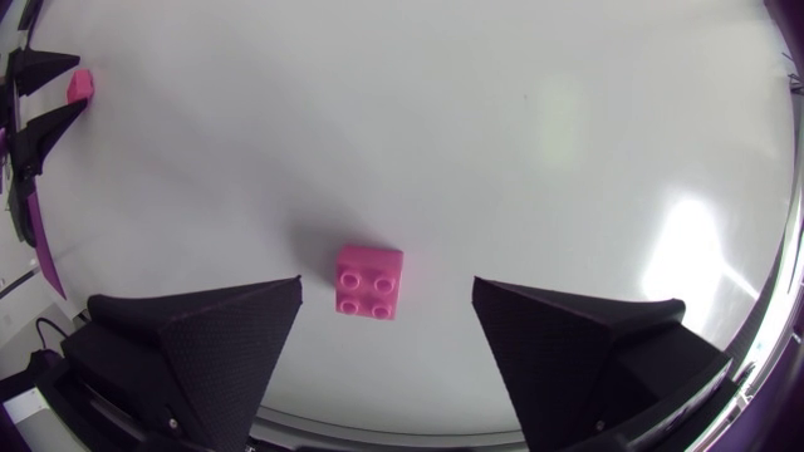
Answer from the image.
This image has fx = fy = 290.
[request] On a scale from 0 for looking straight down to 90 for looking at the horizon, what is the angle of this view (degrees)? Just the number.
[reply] 19
